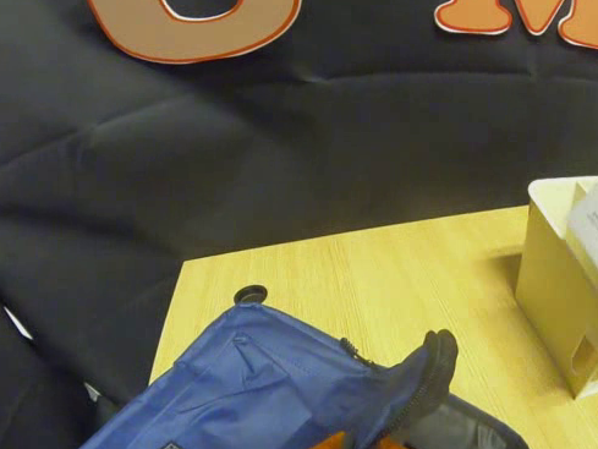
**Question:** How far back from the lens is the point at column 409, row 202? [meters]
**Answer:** It's roughly 0.673 meters from the lens.

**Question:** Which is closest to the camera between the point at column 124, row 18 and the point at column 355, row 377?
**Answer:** The point at column 355, row 377, by the look of it.

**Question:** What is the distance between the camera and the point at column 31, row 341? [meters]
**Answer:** Roughly 0.638 meters from the viewpoint.

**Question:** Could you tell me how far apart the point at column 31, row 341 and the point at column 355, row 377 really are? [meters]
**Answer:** Looks like 0.691 meters.

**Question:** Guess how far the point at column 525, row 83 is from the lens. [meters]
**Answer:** It's about 0.510 meters away.

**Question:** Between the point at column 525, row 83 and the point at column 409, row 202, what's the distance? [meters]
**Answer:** Around 0.313 meters, point to point.

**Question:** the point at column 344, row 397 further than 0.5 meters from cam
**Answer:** no

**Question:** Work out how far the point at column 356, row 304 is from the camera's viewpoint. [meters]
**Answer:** Roughly 0.555 meters.

